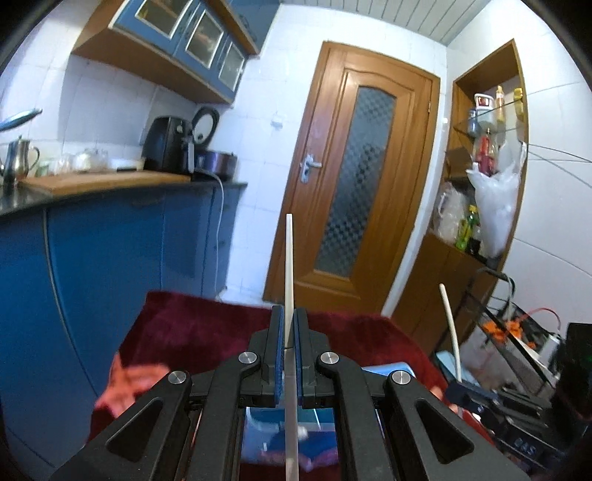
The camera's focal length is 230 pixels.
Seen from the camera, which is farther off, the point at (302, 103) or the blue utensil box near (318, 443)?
The point at (302, 103).
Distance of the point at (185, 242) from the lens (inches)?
36.5in.
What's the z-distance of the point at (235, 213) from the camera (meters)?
1.462m.
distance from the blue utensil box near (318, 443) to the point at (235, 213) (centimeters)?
143.9cm.
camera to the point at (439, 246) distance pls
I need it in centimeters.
102.8cm.
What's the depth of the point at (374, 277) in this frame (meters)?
1.477m.
